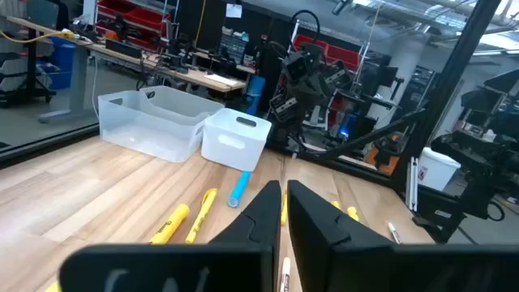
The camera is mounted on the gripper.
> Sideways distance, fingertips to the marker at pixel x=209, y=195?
left 9.5 cm
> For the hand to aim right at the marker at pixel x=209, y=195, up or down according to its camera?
down
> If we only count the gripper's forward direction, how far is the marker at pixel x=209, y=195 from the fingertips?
roughly 27.7 cm
